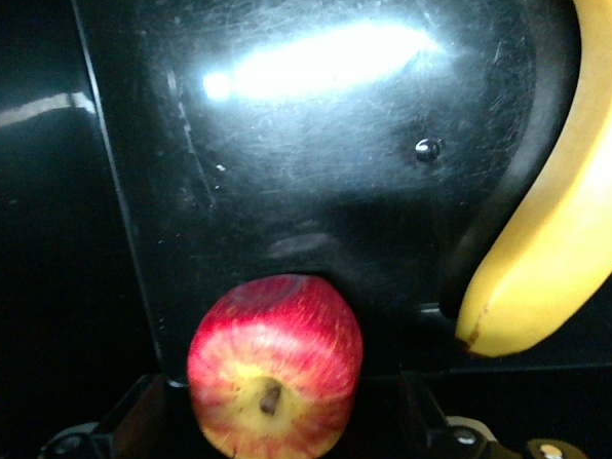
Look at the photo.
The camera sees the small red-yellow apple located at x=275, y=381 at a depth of 14.0cm.
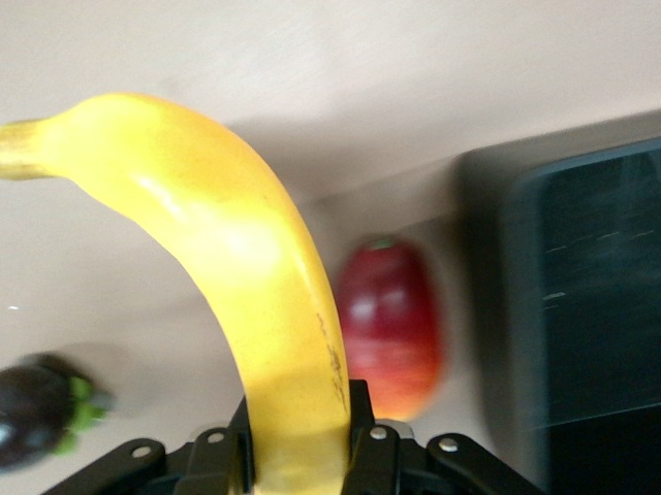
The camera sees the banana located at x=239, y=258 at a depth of 10.3cm.
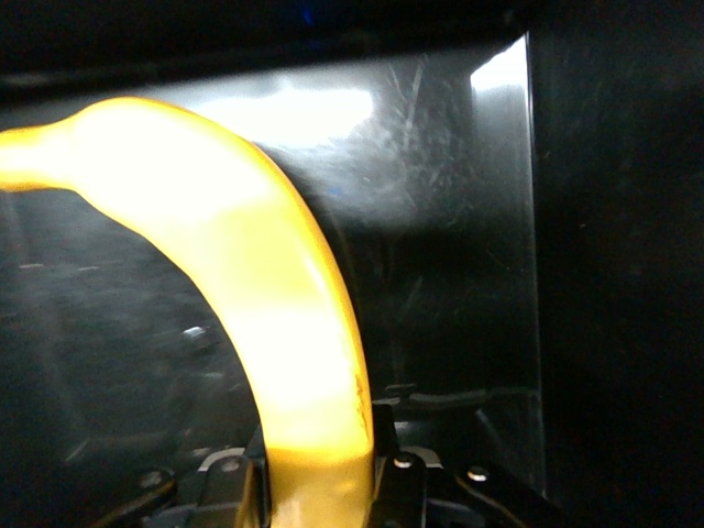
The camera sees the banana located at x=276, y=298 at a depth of 10.5cm.
